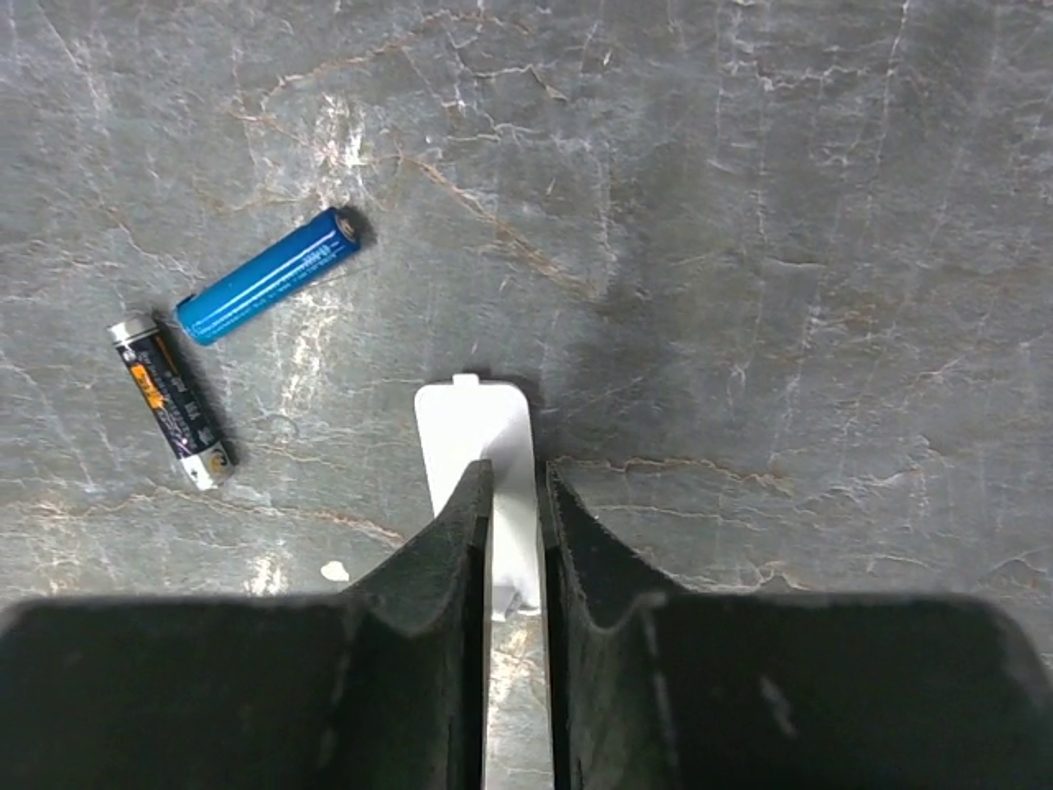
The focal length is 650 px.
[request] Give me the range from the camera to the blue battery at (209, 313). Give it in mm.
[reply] Its depth is about 136 mm.
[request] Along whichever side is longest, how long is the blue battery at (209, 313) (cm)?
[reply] 4.3 cm or so.
